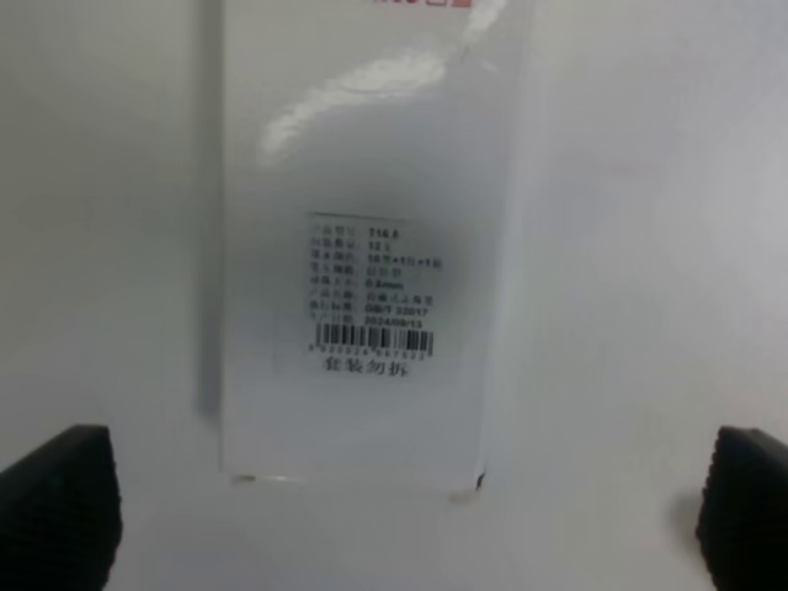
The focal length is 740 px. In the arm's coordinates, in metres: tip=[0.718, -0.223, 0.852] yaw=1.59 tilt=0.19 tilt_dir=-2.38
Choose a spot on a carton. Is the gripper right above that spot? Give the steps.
Carton: at (371, 271)
Where the gripper would land: (447, 342)
Error right in the image ≈ -0.020 m
Error up in the image ≈ 0.019 m
Image right, in the arm's axes = (cos(yaw), sin(yaw)) = (cos(1.59), sin(1.59)) = (-0.019, 1.000)
Image up, in the arm's axes = (-sin(yaw), cos(yaw)) = (-1.000, -0.019)
Move = error right × image right + error up × image up = -0.020 × (-0.019, 1.000) + 0.019 × (-1.000, -0.019) = (-0.019, -0.020) m
Goal = tip + move = (0.718, -0.223) + (-0.019, -0.020) = (0.699, -0.243) m
Length of the move = √((-0.019)² + (-0.020)²) = 0.028 m
Lined up (within 0.02 m)? 0.028 ≥ 0.02, so no
